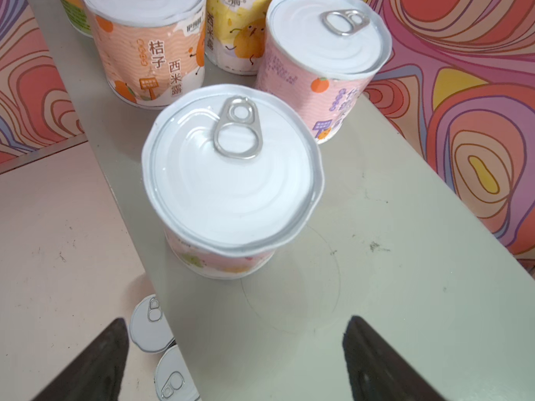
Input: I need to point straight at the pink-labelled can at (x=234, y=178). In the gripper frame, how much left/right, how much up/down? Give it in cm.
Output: 0.1 centimeters right, then 4.3 centimeters up
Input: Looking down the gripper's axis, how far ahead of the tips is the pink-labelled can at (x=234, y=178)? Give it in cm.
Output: 3.5 centimeters
